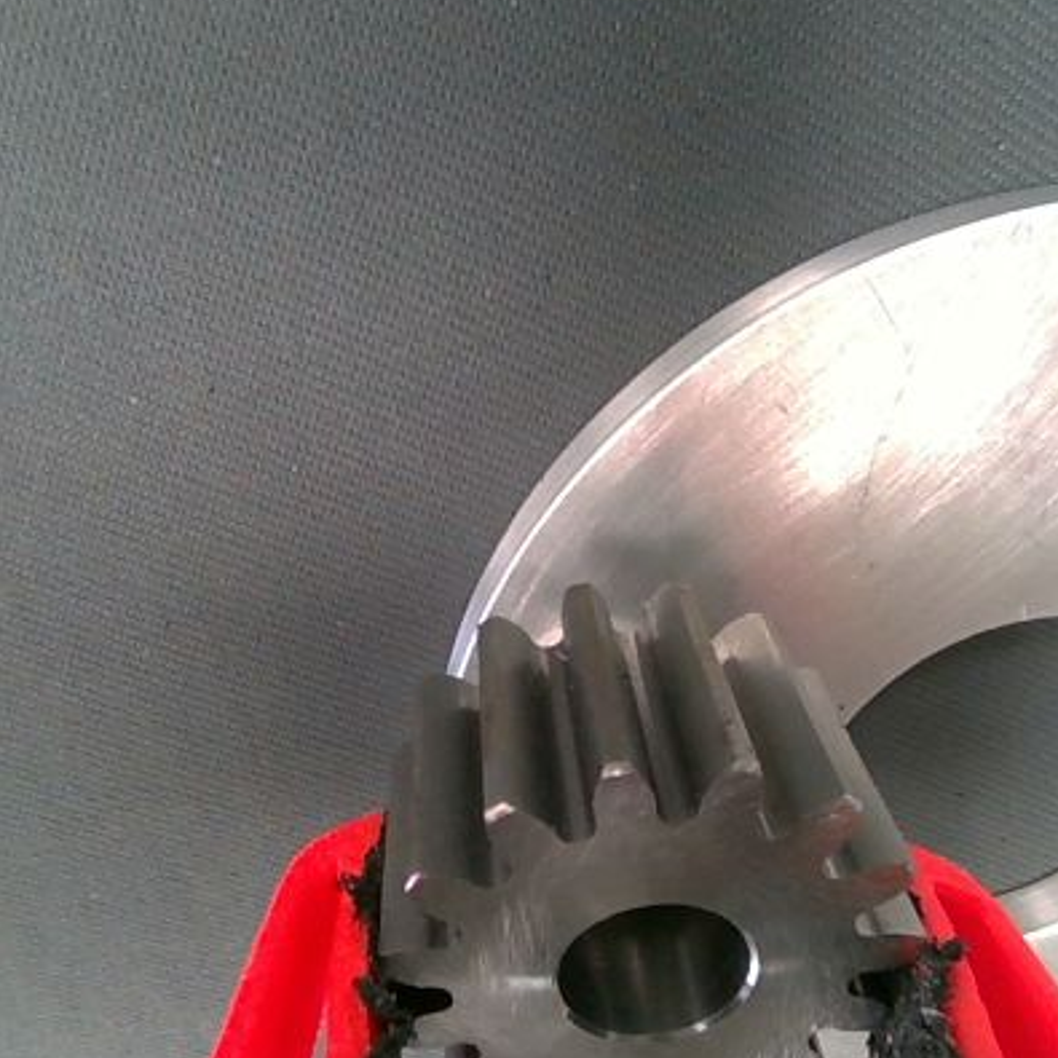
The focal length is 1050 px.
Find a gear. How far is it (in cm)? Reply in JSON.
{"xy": [649, 855], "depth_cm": 7.3}
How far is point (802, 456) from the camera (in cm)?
9.9
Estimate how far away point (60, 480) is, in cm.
10.3
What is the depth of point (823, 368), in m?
0.094
